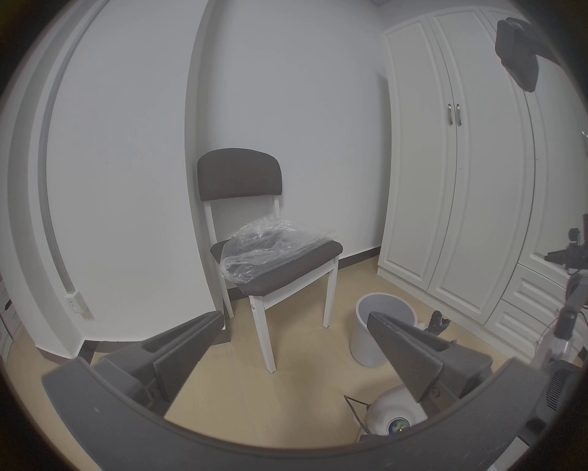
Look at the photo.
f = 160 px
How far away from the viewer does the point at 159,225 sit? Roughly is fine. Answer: 39 centimetres
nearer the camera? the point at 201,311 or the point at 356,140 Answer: the point at 201,311
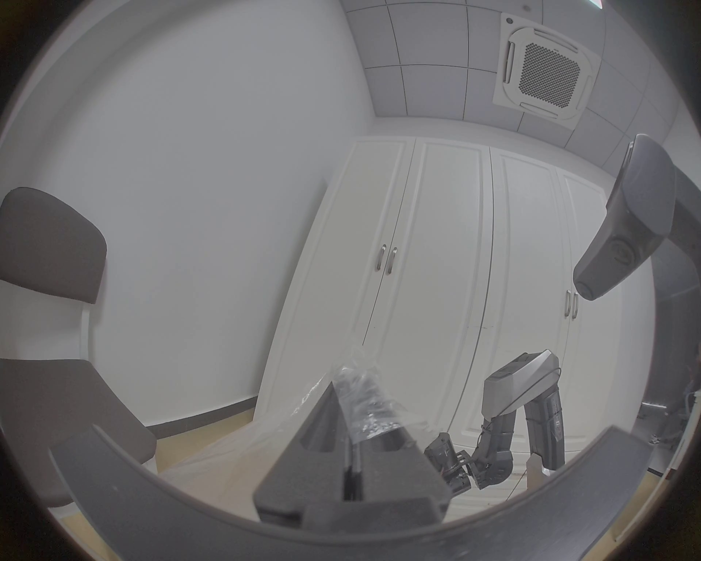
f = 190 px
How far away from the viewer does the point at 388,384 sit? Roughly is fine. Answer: 62 centimetres
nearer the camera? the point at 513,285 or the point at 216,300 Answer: the point at 513,285
